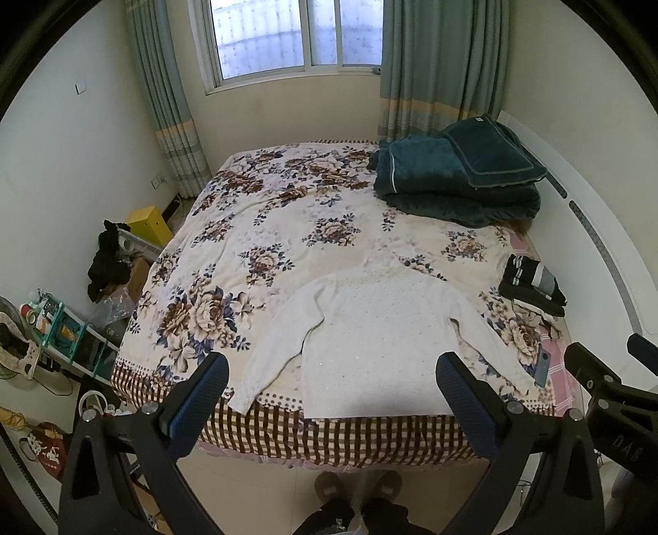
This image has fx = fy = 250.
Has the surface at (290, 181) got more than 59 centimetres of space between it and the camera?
yes
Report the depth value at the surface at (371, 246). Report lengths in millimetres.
965 millimetres.
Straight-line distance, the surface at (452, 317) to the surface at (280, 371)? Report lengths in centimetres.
56.4 centimetres or so.
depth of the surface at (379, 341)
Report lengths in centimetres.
Somewhere near 71.9 centimetres.
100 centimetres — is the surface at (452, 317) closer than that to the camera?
yes
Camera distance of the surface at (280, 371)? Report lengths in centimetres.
Roughly 67.3 centimetres from the viewpoint.
